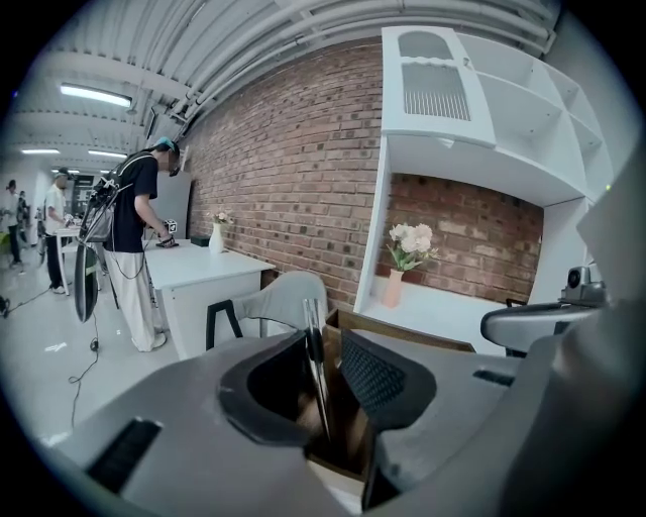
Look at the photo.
**Question:** Is the surface at (x=237, y=231) less than 190 cm from the camera? Write 1 for yes and 0 for no.
**Answer:** 1

**Question:** camera to the surface at (x=286, y=152) longer than camera to the surface at (x=380, y=252)? Write 1 for yes and 0 for no.
**Answer:** 1

**Question:** I need to know which of the surface at (x=293, y=196) and the surface at (x=354, y=245) is farther from the camera. Reply in plain English.
**Answer:** It would be the surface at (x=293, y=196).

**Question:** Give me the depth of the surface at (x=438, y=230). No need to be exact. Reply in plain English.
**Answer:** The camera is 54 cm from the surface at (x=438, y=230).

**Question:** Taking depth into account, what's the distance between the surface at (x=354, y=245) and the surface at (x=380, y=252)? No need to be exact. Reply in plain English.
**Answer:** The distance is about 12 cm.

**Question:** How far is the surface at (x=286, y=152) to the surface at (x=237, y=231)? No need to be exact. Reply in plain English.
**Answer:** Best guess: 66 cm.

**Question:** Tell me how far it is between the surface at (x=293, y=196) and the surface at (x=438, y=230). No need to be exact. Reply in plain English.
**Answer:** It's about 75 cm.

**Question:** Give me the depth of the surface at (x=220, y=191). No need to be exact. Reply in plain English.
**Answer:** I'd say 115 cm.

